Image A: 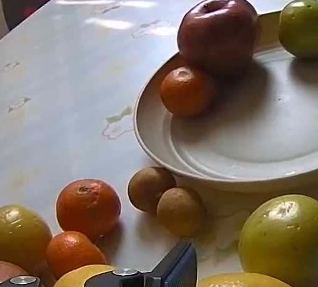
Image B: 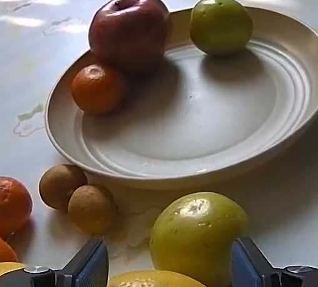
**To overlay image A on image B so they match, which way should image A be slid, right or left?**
left

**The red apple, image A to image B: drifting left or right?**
left

